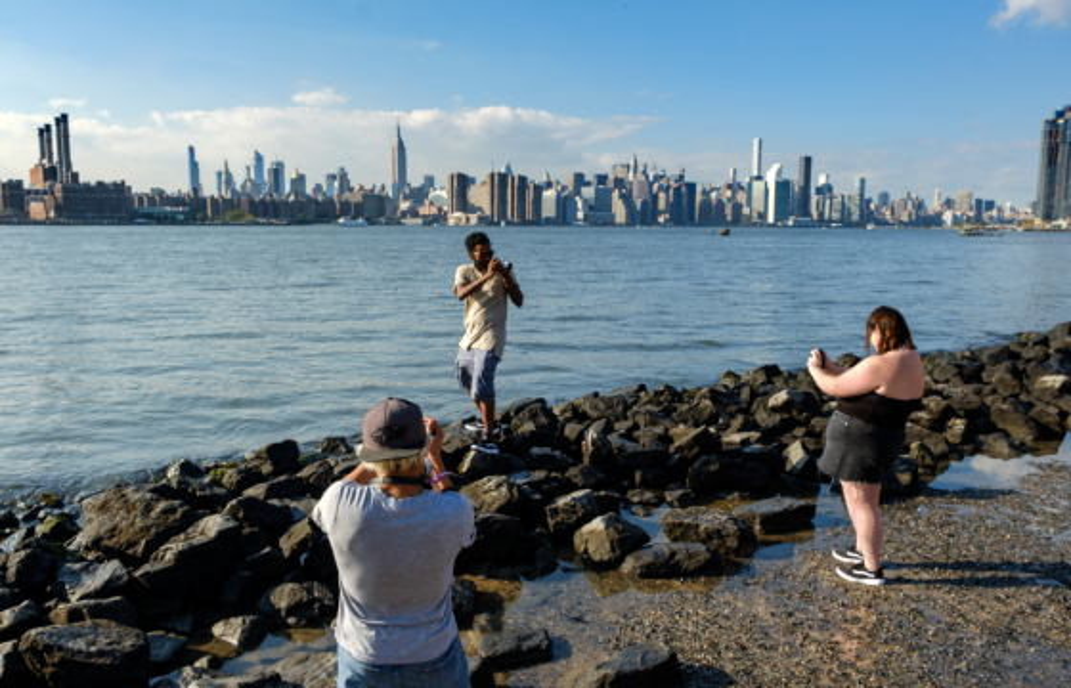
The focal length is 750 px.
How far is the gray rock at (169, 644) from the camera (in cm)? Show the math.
Opposite edges: (148, 640), (187, 640)
True size ≈ 24.4 cm
Size in pixels = 187 - 148 = 39 px
Depth = focal length × true size / size in pixels = 750 × 24.4 / 39 = 469.2 cm
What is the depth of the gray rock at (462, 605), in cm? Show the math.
Opposite edges: (465, 578), (459, 627)
True size ≈ 32.1 cm
Size in pixels = √((465 - 459)² + (627 - 578)²) = 49 px
Depth = focal length × true size / size in pixels = 750 × 32.1 / 49 = 491.3 cm
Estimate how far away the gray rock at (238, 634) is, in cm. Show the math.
Opposite edges: (211, 632), (266, 628)
True size ≈ 35.8 cm
Size in pixels = √((266 - 211)² + (632 - 628)²) = 55 px
Depth = focal length × true size / size in pixels = 750 × 35.8 / 55 = 488.2 cm
